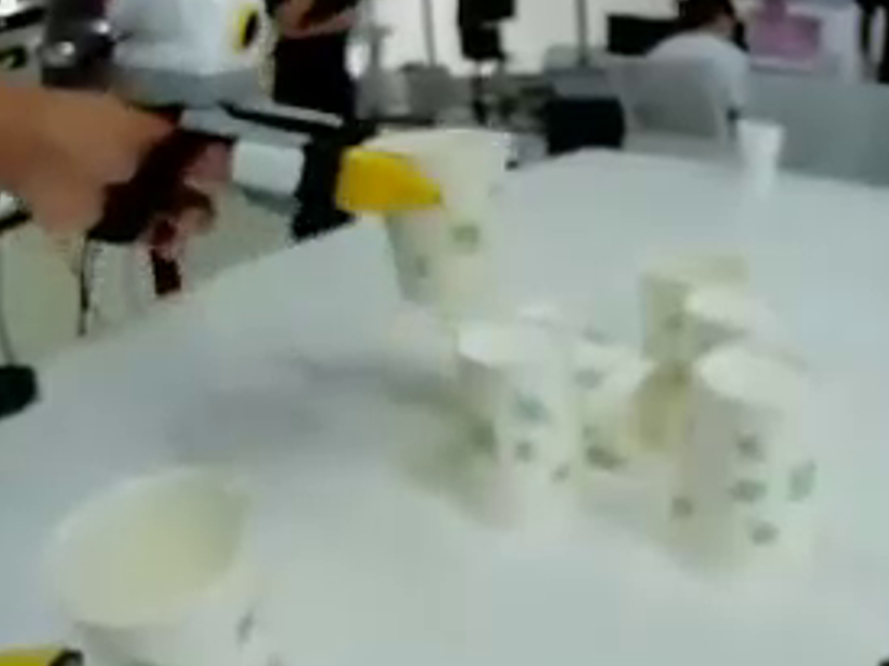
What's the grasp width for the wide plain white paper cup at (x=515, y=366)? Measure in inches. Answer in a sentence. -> To grasp the wide plain white paper cup at (x=515, y=366), the gripper must open about 2.0 in.
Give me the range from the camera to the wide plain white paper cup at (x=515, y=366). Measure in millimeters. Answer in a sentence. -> In camera coordinates, the wide plain white paper cup at (x=515, y=366) has a depth of 299 mm.
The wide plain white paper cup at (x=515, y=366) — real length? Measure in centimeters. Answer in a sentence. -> The real-world length of the wide plain white paper cup at (x=515, y=366) comes to approximately 9.2 cm.
